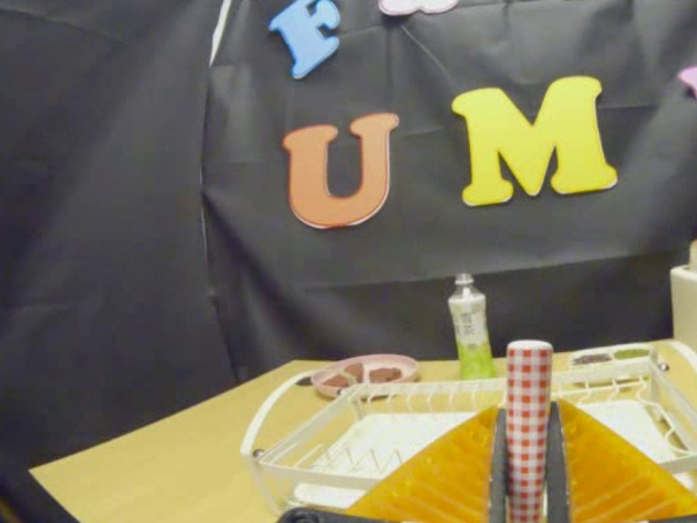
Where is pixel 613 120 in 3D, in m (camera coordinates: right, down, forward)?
(0.572, -0.374, 0.792)

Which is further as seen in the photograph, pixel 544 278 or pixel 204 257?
pixel 204 257

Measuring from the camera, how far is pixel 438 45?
964 mm

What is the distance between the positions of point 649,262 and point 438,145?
1.896ft

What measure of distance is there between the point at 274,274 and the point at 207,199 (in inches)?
13.11

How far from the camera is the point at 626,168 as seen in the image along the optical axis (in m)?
0.783

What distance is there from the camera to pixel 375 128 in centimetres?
103.9

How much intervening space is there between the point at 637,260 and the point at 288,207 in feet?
2.863

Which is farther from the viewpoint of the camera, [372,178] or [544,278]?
[372,178]

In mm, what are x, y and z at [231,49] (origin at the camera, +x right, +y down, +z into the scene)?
(-458, -735, 1213)

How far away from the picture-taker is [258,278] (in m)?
1.177

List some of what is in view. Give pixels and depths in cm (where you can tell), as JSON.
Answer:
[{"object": "green bottle", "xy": [469, 328], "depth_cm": 70.4}, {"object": "pink dish", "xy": [365, 373], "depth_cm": 86.9}, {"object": "red-and-white checked plate", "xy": [528, 382]}, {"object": "white wire dish rack", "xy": [305, 443]}]

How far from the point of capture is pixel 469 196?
940 millimetres

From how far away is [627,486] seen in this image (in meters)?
0.073

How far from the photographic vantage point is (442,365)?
0.938m

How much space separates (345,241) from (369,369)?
0.365 meters

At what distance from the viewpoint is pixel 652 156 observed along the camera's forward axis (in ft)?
2.463
